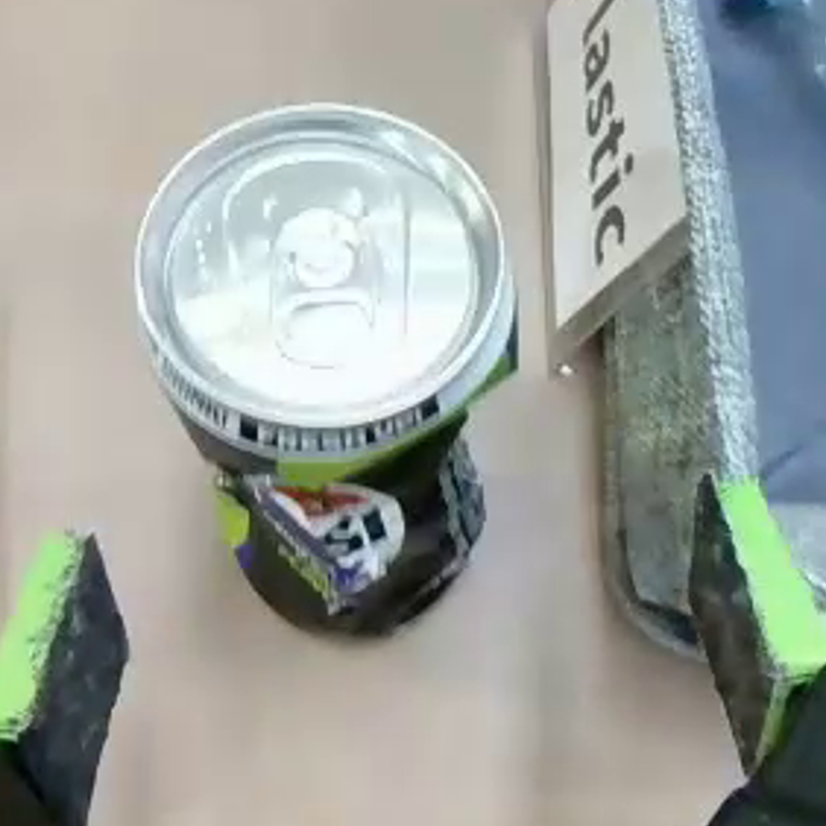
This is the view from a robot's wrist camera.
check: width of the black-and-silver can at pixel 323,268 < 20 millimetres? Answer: No
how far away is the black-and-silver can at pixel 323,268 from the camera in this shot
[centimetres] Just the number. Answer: 14.9
